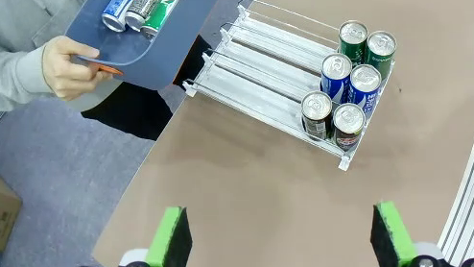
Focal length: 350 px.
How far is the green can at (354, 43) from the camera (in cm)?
61.9
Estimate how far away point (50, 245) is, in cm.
146.1
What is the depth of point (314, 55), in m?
0.740
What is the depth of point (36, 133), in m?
1.767
